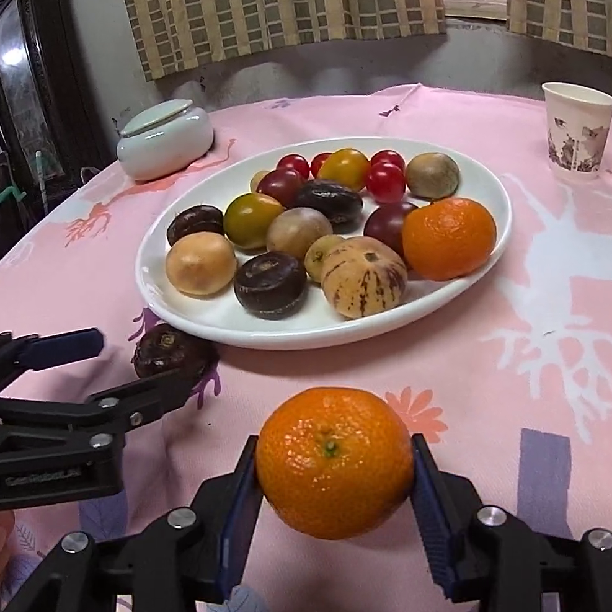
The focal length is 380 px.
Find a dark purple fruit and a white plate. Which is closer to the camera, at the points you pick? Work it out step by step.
Dark purple fruit: pixel (269, 283), depth ≈ 19.5 cm
White plate: pixel (224, 309), depth ≈ 22.0 cm
Compare the depths: 19.5 < 22.0
Closer: dark purple fruit
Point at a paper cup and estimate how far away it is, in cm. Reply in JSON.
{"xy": [579, 113], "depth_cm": 22.7}
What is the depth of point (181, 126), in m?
0.40
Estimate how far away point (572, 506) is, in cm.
12.3
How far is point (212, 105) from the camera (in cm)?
101.1
